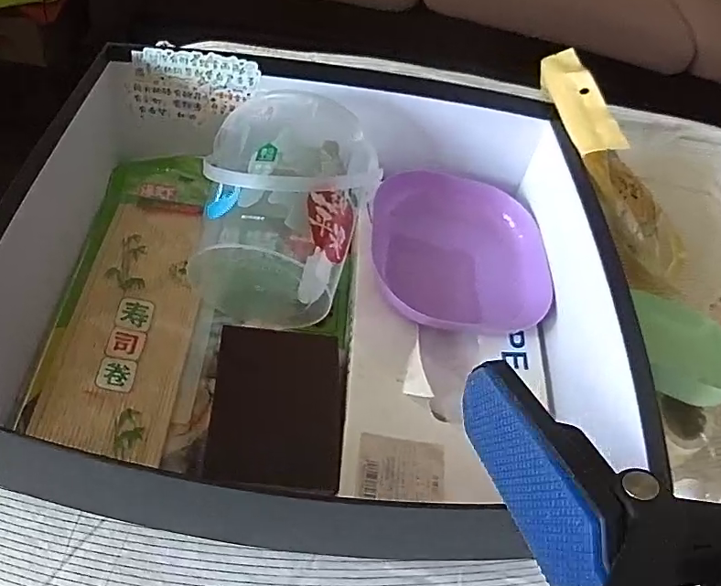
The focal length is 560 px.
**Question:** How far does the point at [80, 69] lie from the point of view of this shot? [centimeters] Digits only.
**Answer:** 112.4

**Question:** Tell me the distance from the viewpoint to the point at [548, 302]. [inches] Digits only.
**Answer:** 14.0

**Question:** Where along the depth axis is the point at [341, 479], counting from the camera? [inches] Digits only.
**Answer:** 11.0

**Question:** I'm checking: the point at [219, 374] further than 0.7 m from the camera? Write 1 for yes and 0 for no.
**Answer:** 0

